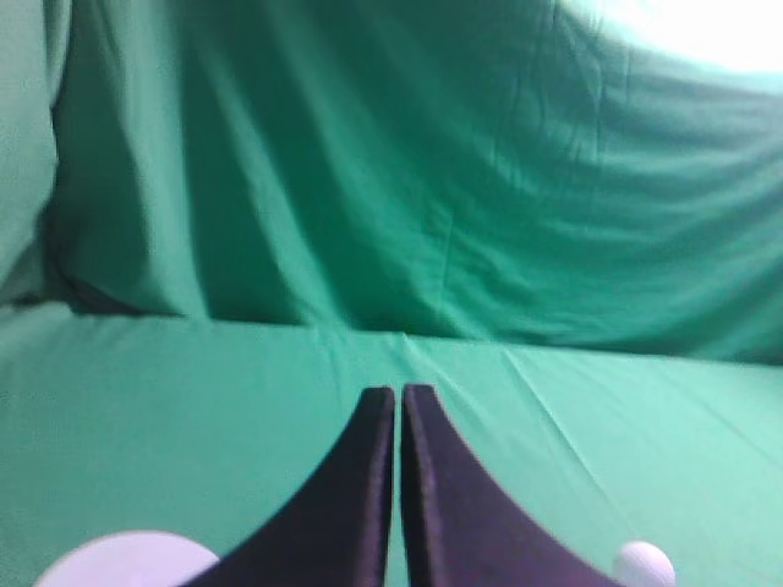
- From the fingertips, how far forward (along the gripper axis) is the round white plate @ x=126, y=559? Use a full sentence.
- Along the tool axis, the round white plate @ x=126, y=559 sits beyond the tool tip by 0.177 metres.
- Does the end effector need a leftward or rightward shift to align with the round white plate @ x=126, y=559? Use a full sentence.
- In the photo, the round white plate @ x=126, y=559 is found to the left of the gripper.
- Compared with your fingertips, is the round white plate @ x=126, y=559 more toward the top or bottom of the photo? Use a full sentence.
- The round white plate @ x=126, y=559 is closer to the bottom edge than the fingertips.
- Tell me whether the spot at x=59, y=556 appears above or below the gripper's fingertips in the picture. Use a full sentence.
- The spot at x=59, y=556 appears below the gripper's fingertips in the picture.
